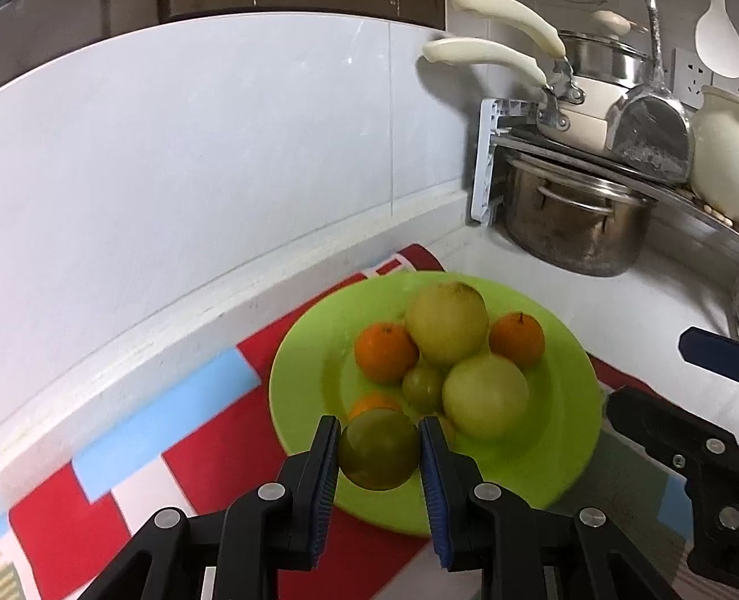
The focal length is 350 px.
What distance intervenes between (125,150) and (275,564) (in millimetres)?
213

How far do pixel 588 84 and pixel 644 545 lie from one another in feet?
1.313

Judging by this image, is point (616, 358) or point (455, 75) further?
point (455, 75)

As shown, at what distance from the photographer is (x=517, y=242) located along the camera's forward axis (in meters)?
0.395

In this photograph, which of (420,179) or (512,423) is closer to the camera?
(512,423)

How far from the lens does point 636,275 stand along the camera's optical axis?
34.9 cm

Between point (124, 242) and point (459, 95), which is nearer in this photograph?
point (124, 242)

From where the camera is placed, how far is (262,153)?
22.5 cm

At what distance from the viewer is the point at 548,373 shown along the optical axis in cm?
21.9

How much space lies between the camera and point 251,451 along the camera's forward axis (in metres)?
0.191

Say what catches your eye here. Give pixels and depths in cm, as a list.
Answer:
- green fruit (378, 449): 10.0 cm
- green plate (572, 406): 19.0 cm

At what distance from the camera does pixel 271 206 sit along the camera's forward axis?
0.251 meters

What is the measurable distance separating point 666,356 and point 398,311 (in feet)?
0.854

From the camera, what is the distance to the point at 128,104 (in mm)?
143

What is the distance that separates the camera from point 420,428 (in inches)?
4.35

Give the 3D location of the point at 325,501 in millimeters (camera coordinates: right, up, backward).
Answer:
(-12, -52, -80)

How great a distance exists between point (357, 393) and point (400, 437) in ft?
0.394

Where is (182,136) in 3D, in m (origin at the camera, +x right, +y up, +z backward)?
(-0.115, 0.103, -0.178)
